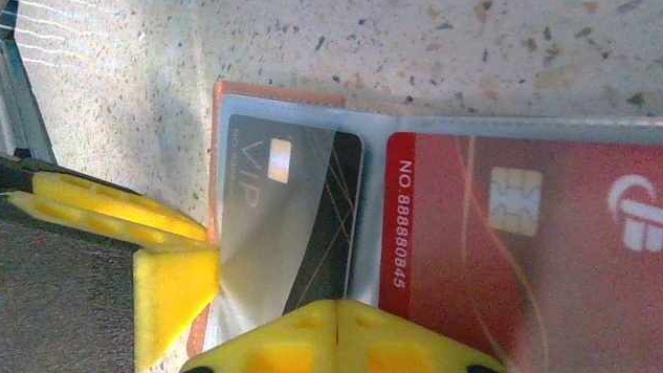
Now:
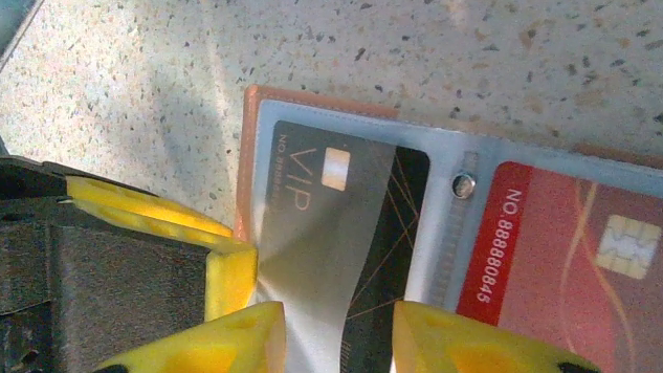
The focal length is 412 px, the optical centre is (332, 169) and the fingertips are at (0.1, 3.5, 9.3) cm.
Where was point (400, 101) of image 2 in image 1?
[355, 91]
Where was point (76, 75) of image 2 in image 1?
[101, 81]
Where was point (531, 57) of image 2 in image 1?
[487, 32]
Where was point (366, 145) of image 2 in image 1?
[305, 132]
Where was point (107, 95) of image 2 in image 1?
[121, 98]
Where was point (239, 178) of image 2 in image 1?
[210, 176]
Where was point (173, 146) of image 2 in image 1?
[167, 146]
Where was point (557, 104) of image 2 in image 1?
[515, 87]
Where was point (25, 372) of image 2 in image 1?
out of view
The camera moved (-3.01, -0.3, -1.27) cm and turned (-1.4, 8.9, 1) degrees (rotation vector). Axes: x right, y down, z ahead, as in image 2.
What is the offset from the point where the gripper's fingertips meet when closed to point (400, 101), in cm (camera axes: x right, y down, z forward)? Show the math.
In image 1: (355, 91)
Lens distortion: small
Corrected for the turn = (355, 91) rotated by (1.4, -8.9, -1) degrees = (289, 80)
Shift in x = 289 - 400 = -111 px
Pixels from centre = 289 - 332 = -43 px
Depth = (focal length * move right - pixels from centre * move ahead) / shift = (412 * (-3.01) - (-43) * (-1.27)) / (-111) = (-1240.12 - 54.61) / (-111) = -1294.73 / (-111) = 11.7 cm
Right of the camera = (x - centre x) * depth / focal length = (400 - 332) * 11.7 / 412 = 1.9 cm
Down from the camera = (y - centre y) * depth / focal length = (101 - 169) * 11.7 / 412 = -1.9 cm
Offset = (right, down, depth) - fingertips = (1.9, -1.9, 11.7) - (0.1, 3.5, 9.3) = (1.8, -5.4, 2.4) cm
If I closed now, would that point be between the fingertips? no
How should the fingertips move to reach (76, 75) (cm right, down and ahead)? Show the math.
In image 1: (101, 81)
Lens distortion: small
Corrected for the turn = (101, 81) rotated by (1.4, -8.9, -1) degrees = (4, 65)
Shift in x = 4 - 76 = -72 px
Pixels from centre = 4 - 332 = -328 px
Depth = (focal length * move right - pixels from centre * move ahead) / shift = (412 * (-3.01) - (-328) * (-1.27)) / (-72) = (-1240.12 - 416.56) / (-72) = -1656.68 / (-72) = 23.0 cm
Right of the camera = (x - centre x) * depth / focal length = (76 - 332) * 23.0 / 412 = -14.3 cm
Down from the camera = (y - centre y) * depth / focal length = (75 - 169) * 23.0 / 412 = -5.2 cm
Offset = (right, down, depth) - fingertips = (-14.3, -5.2, 23.0) - (0.1, 3.5, 9.3) = (-14.4, -8.7, 13.7) cm
If I closed now, would that point be between the fingertips? no
